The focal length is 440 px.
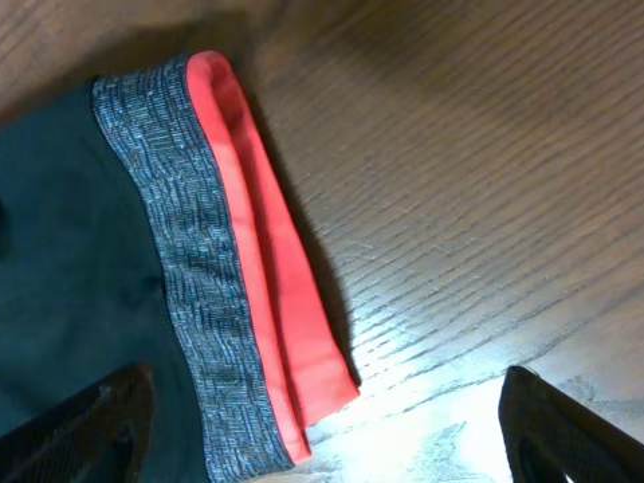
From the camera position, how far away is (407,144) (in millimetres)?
181

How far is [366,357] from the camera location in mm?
207

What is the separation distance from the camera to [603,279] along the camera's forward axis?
0.590 feet

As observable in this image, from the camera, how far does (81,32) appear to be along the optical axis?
7.59 inches

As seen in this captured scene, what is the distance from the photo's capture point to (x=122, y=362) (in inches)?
8.08

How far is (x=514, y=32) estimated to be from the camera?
16.4 centimetres

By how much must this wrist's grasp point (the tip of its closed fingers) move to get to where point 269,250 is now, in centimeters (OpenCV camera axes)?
(-2.3, -3.1, 8.7)

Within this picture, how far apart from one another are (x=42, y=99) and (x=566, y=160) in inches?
9.21

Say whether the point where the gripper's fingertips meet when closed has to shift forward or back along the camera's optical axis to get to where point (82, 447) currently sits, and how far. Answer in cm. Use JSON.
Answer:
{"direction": "back", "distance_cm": 2.5}

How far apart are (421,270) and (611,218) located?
0.258ft

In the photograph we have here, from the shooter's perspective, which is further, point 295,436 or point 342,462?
point 342,462

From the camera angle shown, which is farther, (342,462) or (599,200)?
(342,462)

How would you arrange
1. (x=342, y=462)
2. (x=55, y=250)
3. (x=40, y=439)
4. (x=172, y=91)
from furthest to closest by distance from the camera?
(x=342, y=462) > (x=55, y=250) > (x=172, y=91) > (x=40, y=439)

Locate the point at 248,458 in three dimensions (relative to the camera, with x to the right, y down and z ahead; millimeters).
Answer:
(-33, 97, 196)

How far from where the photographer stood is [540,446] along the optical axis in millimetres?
79

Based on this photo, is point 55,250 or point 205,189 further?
point 55,250

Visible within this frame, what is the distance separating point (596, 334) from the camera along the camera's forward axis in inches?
7.31

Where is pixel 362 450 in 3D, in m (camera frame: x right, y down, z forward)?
(0.021, 0.105, 0.219)

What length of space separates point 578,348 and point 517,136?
0.097 meters

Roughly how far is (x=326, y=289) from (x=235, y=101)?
0.091 m

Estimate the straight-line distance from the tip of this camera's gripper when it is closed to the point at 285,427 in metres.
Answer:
0.105

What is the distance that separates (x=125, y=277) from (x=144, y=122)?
0.072 meters

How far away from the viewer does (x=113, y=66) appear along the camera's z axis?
0.636 ft

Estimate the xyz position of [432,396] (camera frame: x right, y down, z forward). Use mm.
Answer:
(53, 74, 206)

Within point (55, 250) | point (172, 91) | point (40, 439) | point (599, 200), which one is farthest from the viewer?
point (55, 250)

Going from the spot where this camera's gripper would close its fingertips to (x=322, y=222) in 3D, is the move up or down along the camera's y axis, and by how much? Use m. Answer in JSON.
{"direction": "up", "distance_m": 0.043}

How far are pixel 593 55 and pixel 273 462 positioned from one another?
0.213 metres
